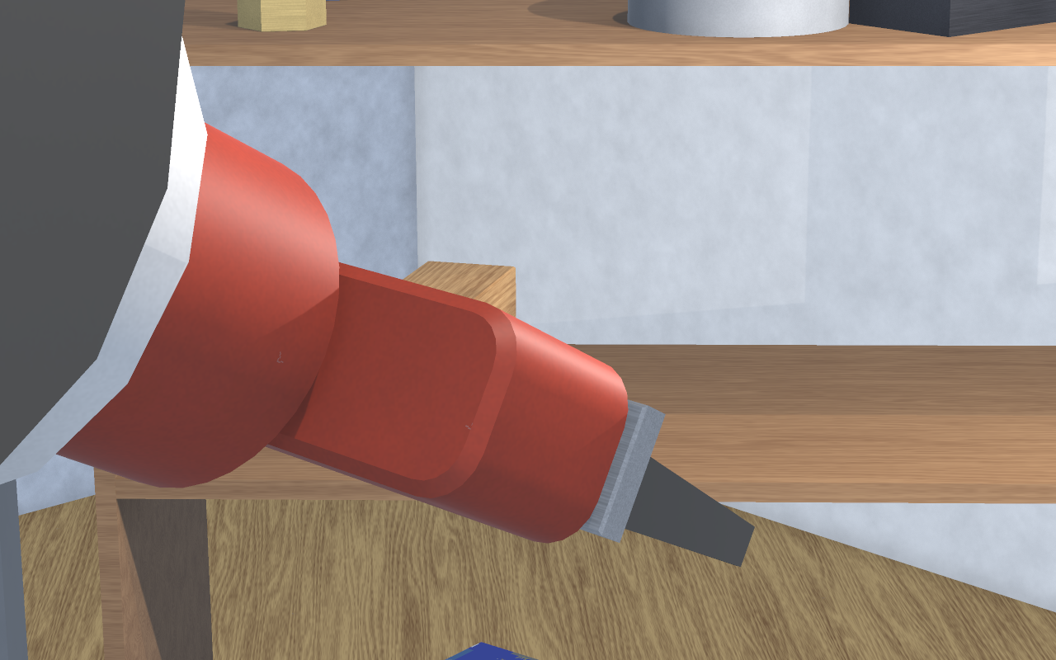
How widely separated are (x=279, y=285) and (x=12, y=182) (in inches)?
2.91

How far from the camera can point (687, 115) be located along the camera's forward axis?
3670 mm

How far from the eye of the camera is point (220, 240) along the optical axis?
1.007ft

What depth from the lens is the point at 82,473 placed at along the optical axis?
3808 millimetres

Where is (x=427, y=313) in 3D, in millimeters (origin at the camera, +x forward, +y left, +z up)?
(321, 14, 2)

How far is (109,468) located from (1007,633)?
9.980ft

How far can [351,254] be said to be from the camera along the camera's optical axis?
4.115 meters

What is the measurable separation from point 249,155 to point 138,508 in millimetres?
928

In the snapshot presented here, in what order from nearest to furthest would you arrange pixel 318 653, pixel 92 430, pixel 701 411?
1. pixel 92 430
2. pixel 701 411
3. pixel 318 653

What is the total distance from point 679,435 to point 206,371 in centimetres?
93.5

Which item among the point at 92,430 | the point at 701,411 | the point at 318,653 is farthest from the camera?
the point at 318,653

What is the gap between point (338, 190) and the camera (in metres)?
4.068

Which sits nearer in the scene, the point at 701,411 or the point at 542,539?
the point at 542,539

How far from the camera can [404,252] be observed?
13.786 ft

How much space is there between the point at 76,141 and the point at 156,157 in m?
0.014

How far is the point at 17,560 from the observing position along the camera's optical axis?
1408mm

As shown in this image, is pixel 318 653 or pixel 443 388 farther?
pixel 318 653

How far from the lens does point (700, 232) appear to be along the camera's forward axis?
3.696m

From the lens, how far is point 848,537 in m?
3.586

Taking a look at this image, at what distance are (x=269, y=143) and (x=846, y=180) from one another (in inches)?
40.85

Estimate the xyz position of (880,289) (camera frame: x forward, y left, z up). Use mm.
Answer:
(3449, -524, 61)

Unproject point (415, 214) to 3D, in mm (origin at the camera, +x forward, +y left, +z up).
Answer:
(4202, 204, 208)
